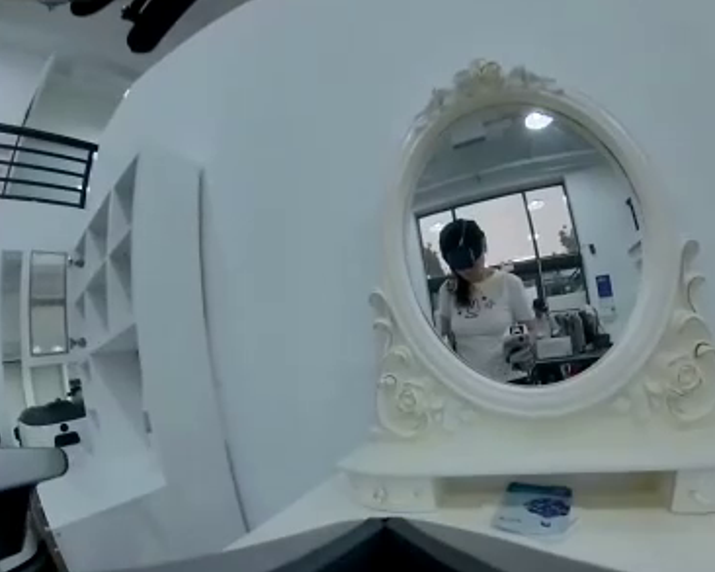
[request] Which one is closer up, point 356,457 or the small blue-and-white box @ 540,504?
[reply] The small blue-and-white box @ 540,504.
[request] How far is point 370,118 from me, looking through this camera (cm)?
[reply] About 73.3 cm.
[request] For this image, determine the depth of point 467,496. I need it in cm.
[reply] About 40.9 cm.
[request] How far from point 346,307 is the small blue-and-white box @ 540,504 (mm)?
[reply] About 559 mm.
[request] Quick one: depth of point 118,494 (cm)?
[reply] About 59.9 cm.
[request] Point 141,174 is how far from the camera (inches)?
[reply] About 36.1 in.
